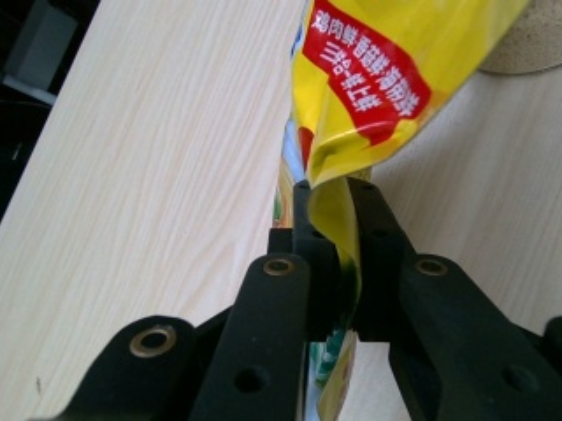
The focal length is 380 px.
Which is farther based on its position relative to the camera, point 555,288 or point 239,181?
point 239,181

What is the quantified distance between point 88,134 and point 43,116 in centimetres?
153.6

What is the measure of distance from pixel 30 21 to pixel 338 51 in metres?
1.694

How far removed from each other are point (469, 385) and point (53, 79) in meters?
1.724

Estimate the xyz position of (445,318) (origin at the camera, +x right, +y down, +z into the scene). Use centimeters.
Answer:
(2.6, 1.7, 5.9)

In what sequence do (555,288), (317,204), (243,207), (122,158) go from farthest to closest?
1. (122,158)
2. (243,207)
3. (555,288)
4. (317,204)

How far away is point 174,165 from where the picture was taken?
304 mm

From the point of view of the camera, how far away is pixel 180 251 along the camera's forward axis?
0.275m

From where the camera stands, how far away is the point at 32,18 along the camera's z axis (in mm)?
1371

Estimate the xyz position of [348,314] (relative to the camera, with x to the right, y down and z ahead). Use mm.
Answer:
(15, 22, 81)

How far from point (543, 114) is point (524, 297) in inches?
3.19

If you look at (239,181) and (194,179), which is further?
(194,179)

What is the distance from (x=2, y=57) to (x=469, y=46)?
173.1 centimetres

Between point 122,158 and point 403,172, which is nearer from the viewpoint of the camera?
point 403,172

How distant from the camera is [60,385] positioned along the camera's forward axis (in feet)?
1.038

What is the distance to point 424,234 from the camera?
179 mm

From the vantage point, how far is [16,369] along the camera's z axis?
1.186 ft

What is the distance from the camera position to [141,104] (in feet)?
1.171

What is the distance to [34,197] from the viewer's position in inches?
17.18

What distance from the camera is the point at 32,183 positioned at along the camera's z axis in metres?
0.449

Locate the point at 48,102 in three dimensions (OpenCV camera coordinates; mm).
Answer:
(-867, -404, 1469)

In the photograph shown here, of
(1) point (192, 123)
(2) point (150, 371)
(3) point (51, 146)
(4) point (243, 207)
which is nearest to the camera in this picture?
(2) point (150, 371)
